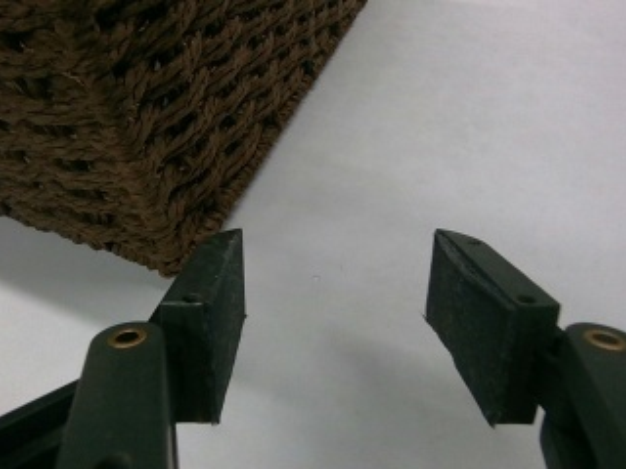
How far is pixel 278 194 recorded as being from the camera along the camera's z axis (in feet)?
0.567

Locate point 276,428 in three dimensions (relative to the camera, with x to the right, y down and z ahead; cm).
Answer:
(-1.0, 5.4, 11.7)

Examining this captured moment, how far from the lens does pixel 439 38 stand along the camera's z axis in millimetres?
248

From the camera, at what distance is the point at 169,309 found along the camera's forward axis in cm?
6.9

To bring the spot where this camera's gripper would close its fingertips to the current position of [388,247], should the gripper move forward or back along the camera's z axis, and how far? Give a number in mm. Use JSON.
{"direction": "forward", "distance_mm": 43}

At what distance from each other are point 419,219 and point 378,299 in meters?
0.039

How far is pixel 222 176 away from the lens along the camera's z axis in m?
0.153

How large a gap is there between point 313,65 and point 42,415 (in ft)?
0.633

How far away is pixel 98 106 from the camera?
9.6 centimetres

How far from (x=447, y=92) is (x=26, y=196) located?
190 millimetres

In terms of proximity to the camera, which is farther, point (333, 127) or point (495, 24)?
point (495, 24)

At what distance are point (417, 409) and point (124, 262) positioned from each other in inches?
4.40

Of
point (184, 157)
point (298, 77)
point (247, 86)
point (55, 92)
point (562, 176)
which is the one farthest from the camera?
point (298, 77)

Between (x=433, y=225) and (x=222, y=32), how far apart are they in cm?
9.9

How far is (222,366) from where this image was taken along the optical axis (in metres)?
0.078

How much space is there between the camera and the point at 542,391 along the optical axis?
70 mm

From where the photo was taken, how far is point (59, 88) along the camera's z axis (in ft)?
0.319

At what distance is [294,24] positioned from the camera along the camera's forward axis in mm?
175

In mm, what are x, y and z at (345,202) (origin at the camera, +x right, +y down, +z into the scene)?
(13, -13, 170)

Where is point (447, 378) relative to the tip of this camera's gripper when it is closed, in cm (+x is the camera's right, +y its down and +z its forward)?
(3.4, 3.6, 1.3)

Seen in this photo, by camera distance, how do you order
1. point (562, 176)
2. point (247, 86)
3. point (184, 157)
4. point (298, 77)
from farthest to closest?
point (298, 77), point (562, 176), point (247, 86), point (184, 157)

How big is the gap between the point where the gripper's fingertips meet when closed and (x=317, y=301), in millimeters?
34

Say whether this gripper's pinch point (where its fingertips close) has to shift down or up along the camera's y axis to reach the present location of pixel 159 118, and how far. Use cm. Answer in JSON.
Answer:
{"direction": "up", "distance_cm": 3.7}

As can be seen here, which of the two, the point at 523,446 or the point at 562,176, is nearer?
the point at 523,446

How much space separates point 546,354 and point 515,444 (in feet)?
0.197

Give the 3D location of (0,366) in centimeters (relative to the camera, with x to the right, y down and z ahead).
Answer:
(-10.0, 4.2, 13.2)

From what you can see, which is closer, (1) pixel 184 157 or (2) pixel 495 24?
(1) pixel 184 157
